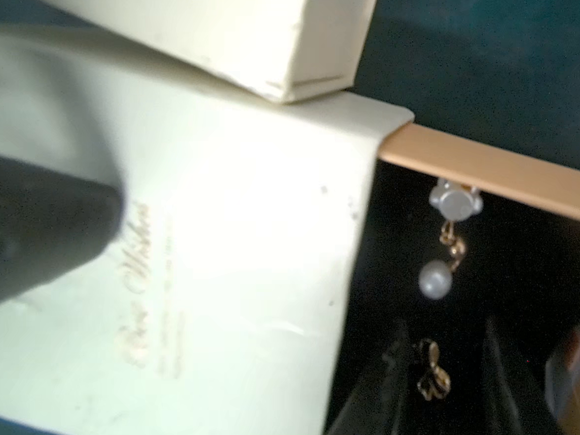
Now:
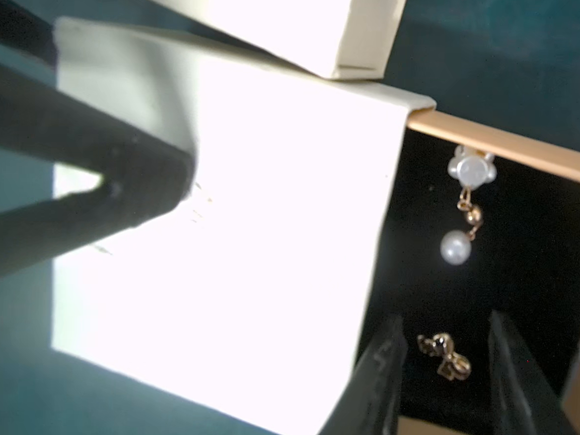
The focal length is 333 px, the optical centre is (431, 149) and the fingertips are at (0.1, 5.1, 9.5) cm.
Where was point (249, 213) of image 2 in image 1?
[195, 257]
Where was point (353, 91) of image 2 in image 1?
[312, 121]
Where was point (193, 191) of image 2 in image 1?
[124, 232]
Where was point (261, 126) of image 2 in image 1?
[202, 158]
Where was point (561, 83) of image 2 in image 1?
[553, 92]
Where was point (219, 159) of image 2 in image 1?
[157, 191]
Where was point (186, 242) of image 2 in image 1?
[124, 288]
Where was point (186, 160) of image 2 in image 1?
[110, 198]
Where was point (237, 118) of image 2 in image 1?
[172, 148]
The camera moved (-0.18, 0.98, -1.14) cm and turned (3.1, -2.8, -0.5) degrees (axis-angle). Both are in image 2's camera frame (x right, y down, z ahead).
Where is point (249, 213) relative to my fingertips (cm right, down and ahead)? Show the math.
In image 1: (195, 257)
Lens distortion: small
With the camera's turn undone = (195, 257) rotated by (-3.1, 2.8, 0.5) degrees = (214, 271)
Parallax in y = 271 - 213 = 58 px
Pixels from centre = 271 - 149 = 122 px
Depth = (focal length * move down - pixels from centre * move ahead) / parallax = (333 * 0.98 - 122 * (-1.14)) / 58 = (326.34 - (-139.08)) / 58 = 465.42 / 58 = 8.0 cm
Right of the camera = (x - centre x) * depth / focal length = (249 - 431) * 8.0 / 333 = -4.4 cm
Down from the camera = (y - centre y) * depth / focal length = (213 - 149) * 8.0 / 333 = 1.5 cm
Offset = (right, down, depth) - fingertips = (-4.4, 1.5, 8.0) - (0.1, 5.1, 9.5) = (-4.5, -3.6, -1.5) cm
Between the fingers? no
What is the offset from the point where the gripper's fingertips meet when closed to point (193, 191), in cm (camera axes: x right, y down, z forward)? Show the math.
In image 1: (124, 232)
Lens distortion: small
With the camera's turn undone = (124, 232) rotated by (-3.1, 2.8, 0.5) degrees = (148, 245)
Parallax in y = 245 - 191 = 54 px
Pixels from centre = 245 - 149 = 96 px
Depth = (focal length * move down - pixels from centre * move ahead) / parallax = (333 * 0.98 - 96 * (-1.14)) / 54 = (326.34 - (-109.44)) / 54 = 435.78 / 54 = 8.1 cm
Right of the camera = (x - centre x) * depth / focal length = (193 - 431) * 8.1 / 333 = -5.8 cm
Down from the camera = (y - centre y) * depth / focal length = (191 - 149) * 8.1 / 333 = 1.0 cm
Offset = (right, down, depth) - fingertips = (-5.8, 1.0, 8.1) - (0.1, 5.1, 9.5) = (-5.9, -4.1, -1.4) cm
Between the fingers? no
